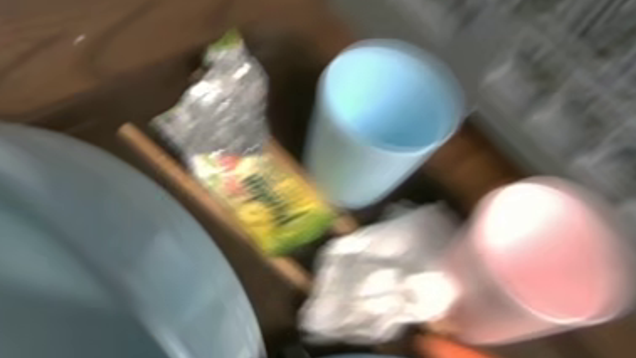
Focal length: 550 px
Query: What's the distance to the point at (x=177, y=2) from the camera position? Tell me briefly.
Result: Maybe 17in.
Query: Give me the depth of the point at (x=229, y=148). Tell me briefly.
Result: Roughly 13in.
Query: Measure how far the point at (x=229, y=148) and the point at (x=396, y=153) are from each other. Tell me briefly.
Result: Straight line: 4in.
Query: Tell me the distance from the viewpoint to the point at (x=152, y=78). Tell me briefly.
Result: The camera is 15in from the point at (x=152, y=78).
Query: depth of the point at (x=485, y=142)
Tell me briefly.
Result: 17in, roughly.
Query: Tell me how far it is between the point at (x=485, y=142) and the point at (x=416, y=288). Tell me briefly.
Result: approx 7in
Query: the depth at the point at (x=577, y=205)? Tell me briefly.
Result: About 12in.
